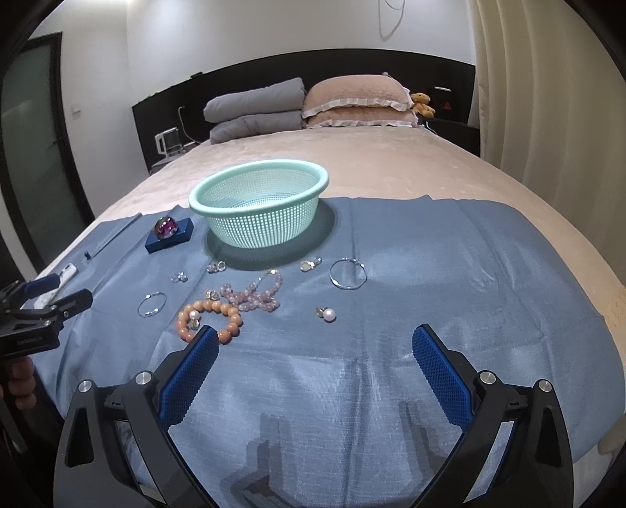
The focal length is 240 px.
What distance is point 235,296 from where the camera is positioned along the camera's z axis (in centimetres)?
25.9

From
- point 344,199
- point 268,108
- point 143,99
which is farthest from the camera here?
point 143,99

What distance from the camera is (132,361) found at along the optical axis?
0.189 m

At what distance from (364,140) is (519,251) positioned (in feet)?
2.405

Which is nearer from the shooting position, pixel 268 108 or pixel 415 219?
pixel 415 219

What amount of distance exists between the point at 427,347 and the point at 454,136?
5.526 ft

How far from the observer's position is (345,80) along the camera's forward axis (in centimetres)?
114.6

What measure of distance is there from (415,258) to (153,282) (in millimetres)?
355

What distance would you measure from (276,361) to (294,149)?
0.771m

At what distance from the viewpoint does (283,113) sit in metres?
1.213

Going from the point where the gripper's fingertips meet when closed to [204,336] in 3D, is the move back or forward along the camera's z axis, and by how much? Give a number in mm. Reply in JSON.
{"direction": "back", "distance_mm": 35}

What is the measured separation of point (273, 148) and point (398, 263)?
30.03 inches

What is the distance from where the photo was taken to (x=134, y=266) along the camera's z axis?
0.325 m

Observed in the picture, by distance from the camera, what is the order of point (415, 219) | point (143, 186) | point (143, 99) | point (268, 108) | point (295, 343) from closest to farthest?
1. point (295, 343)
2. point (415, 219)
3. point (143, 186)
4. point (268, 108)
5. point (143, 99)

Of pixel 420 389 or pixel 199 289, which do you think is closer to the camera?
pixel 420 389

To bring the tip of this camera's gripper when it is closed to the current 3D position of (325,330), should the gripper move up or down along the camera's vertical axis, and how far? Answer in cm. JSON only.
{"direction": "down", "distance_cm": 2.8}

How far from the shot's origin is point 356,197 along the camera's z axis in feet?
1.365

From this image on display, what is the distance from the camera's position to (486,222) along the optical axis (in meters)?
0.312

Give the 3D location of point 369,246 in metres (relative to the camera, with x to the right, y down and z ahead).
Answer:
(0.073, -0.018, 0.305)

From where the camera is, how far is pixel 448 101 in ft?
4.191

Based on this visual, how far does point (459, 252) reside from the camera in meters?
0.270

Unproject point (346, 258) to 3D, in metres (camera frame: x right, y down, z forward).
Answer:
(0.042, -0.002, 0.292)

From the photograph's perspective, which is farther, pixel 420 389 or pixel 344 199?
pixel 344 199

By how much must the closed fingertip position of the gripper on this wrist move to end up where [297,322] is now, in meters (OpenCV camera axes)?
(-0.015, 0.023, 0.097)

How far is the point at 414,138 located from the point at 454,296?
2.992 feet

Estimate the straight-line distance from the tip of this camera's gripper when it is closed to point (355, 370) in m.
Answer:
0.077

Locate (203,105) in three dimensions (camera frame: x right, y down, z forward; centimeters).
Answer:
(-86.6, -123.1, 148.3)
